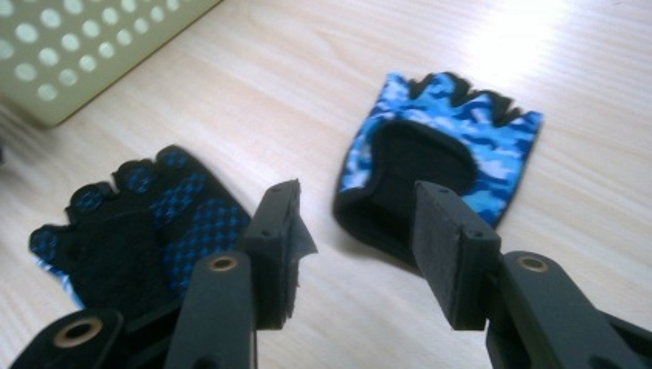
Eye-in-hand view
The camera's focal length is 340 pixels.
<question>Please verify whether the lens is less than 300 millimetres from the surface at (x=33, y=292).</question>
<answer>Yes.</answer>
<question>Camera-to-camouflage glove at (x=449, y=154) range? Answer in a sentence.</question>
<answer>The range from the camera to the camouflage glove at (x=449, y=154) is 173 millimetres.</answer>
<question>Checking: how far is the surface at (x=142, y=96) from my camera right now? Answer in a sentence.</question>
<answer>The distance between the lens and the surface at (x=142, y=96) is 230 millimetres.</answer>
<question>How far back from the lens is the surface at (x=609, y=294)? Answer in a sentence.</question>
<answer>The surface at (x=609, y=294) lies at roughly 143 millimetres from the camera.</answer>
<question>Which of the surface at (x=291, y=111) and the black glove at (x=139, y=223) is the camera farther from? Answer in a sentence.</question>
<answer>Of the surface at (x=291, y=111) and the black glove at (x=139, y=223), the one sitting further away is the surface at (x=291, y=111).</answer>
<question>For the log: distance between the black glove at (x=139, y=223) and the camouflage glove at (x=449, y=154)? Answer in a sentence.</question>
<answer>The estimated distance from the camouflage glove at (x=449, y=154) to the black glove at (x=139, y=223) is 160 millimetres.</answer>
